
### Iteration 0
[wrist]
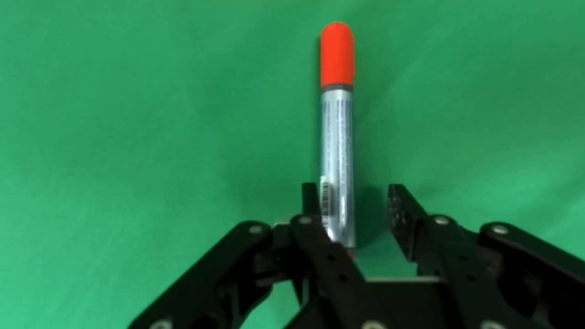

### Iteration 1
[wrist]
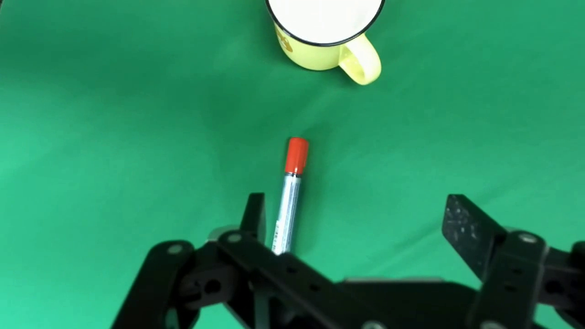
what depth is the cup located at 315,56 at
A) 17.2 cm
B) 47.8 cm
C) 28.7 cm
C
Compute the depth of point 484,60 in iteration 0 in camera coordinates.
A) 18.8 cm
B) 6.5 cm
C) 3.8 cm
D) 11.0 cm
A
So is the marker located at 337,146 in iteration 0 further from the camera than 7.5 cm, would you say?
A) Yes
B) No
A
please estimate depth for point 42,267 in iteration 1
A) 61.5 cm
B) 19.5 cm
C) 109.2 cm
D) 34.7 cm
D
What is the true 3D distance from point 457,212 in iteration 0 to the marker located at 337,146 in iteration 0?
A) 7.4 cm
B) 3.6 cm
A
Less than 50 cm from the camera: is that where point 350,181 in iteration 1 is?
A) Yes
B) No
A
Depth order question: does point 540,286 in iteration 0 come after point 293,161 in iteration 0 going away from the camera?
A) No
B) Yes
A
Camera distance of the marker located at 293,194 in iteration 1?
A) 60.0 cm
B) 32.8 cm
B
